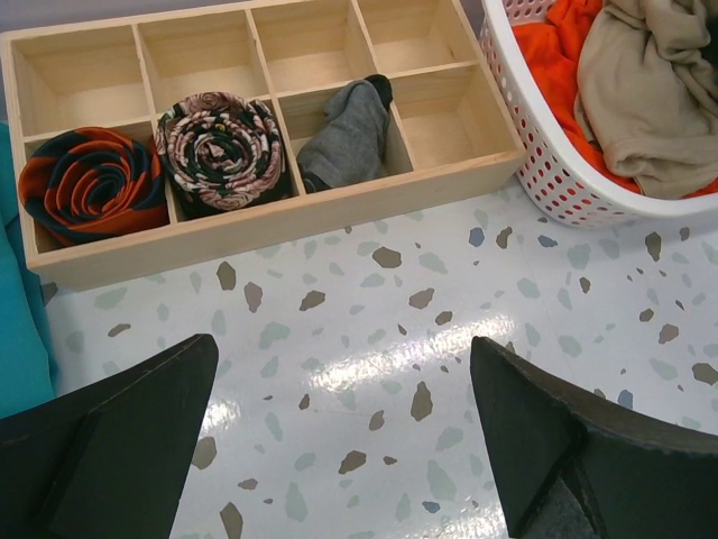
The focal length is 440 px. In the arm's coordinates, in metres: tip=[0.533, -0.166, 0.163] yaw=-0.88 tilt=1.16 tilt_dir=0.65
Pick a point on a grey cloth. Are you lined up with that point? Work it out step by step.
Grey cloth: at (344, 154)
Spot straight below the gripper: (329, 380)
Offset right in the picture ≈ 0.005 m
Offset up in the picture ≈ 0.139 m
Picture right, in the arm's axes = (cos(yaw), sin(yaw)) = (cos(-0.88), sin(-0.88)) = (0.637, -0.771)
Picture up, in the arm's axes = (-sin(yaw), cos(yaw)) = (0.771, 0.637)
Move = offset right × picture right + offset up × picture up = 0.005 × (0.637, -0.771) + 0.139 × (0.771, 0.637) = (0.110, 0.085) m
New position = tip + move = (0.533, -0.166) + (0.110, 0.085) = (0.643, -0.081) m
Length of the move = √(0.110² + 0.085²) = 0.139 m
Lined up (within 0.02 m)? 0.139 ≥ 0.02, so no
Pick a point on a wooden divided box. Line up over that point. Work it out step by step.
Wooden divided box: at (113, 73)
Spot straight below the gripper: (329, 380)
Offset right in the picture ≈ -0.161 m
Offset up in the picture ≈ 0.211 m
Picture right, in the arm's axes = (cos(yaw), sin(yaw)) = (cos(-0.88), sin(-0.88)) = (0.637, -0.771)
Picture up, in the arm's axes = (-sin(yaw), cos(yaw)) = (0.771, 0.637)
Move = offset right × picture right + offset up × picture up = -0.161 × (0.637, -0.771) + 0.211 × (0.771, 0.637) = (0.060, 0.259) m
New position = tip + move = (0.533, -0.166) + (0.060, 0.259) = (0.593, 0.093) m
Length of the move = √(0.060² + 0.259²) = 0.266 m
Already lined up (within 0.02 m)? 0.266 ≥ 0.02, so no
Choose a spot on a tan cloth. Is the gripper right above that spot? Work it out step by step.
Tan cloth: at (646, 81)
Spot straight below the gripper: (329, 380)
Offset right in the picture ≈ 0.215 m
Offset up in the picture ≈ 0.200 m
Picture right, in the arm's axes = (cos(yaw), sin(yaw)) = (cos(-0.88), sin(-0.88)) = (0.637, -0.771)
Picture up, in the arm's axes = (-sin(yaw), cos(yaw)) = (0.771, 0.637)
Move = offset right × picture right + offset up × picture up = 0.215 × (0.637, -0.771) + 0.200 × (0.771, 0.637) = (0.291, -0.038) m
New position = tip + move = (0.533, -0.166) + (0.291, -0.038) = (0.824, -0.204) m
Length of the move = √(0.291² + (-0.038)²) = 0.293 m
Lined up (within 0.02 m)? 0.293 ≥ 0.02, so no
